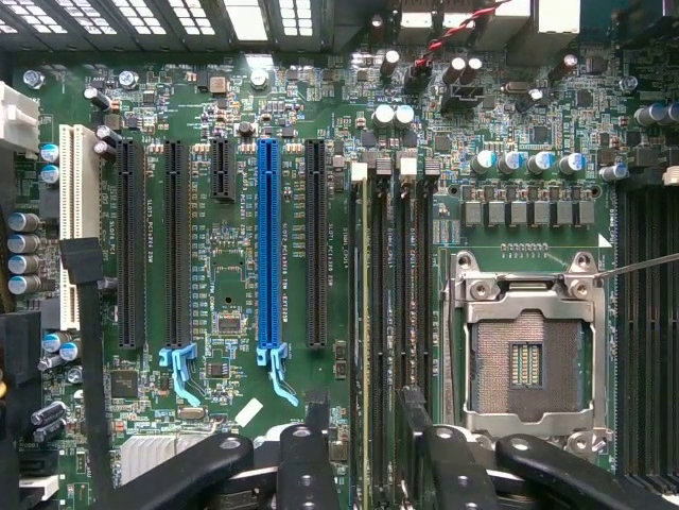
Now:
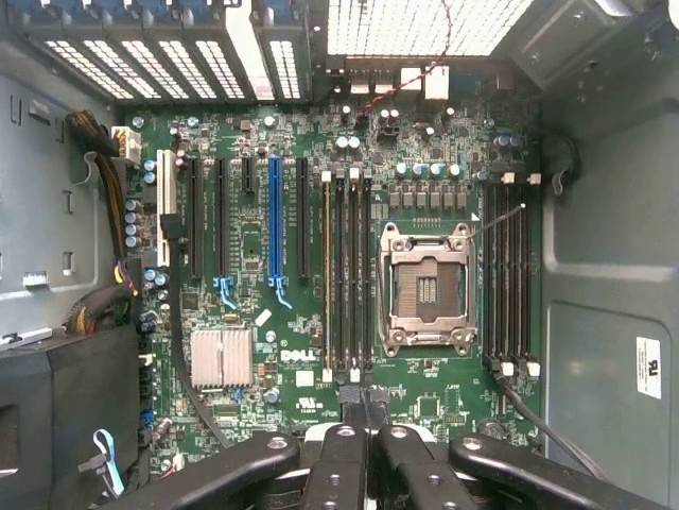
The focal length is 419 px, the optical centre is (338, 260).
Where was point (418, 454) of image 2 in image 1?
on the gripper
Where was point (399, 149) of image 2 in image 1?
[478, 127]
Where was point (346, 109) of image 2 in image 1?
[392, 57]
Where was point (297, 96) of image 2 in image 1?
[308, 33]
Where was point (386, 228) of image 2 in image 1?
[458, 262]
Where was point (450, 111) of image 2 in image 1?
[571, 60]
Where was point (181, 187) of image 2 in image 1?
[109, 191]
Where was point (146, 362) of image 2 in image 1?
[46, 494]
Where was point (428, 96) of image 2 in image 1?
[543, 27]
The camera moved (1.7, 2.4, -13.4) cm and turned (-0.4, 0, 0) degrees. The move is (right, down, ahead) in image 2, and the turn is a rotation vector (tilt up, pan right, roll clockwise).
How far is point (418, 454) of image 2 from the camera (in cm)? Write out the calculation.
In image 1: it moves with the camera, so can't triangulate
Estimated depth ~ 9.7 cm
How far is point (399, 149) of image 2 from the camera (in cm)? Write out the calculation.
In image 1: (478, 127)
Lens distortion: small
Corrected for the turn = (478, 127) rotated by (0.4, 0, 0) degrees = (478, 124)
Disparity in x = 478 - 399 = 79 px
Pixels from centre = 478 - 338 = 140 px
Depth = (focal length * move right - pixels from centre * move ahead) / disparity = (419 * 1.7 - 140 * (-13.4)) / 79 = (712.3 - (-1876)) / 79 = 2588.3 / 79 = 32.8 cm
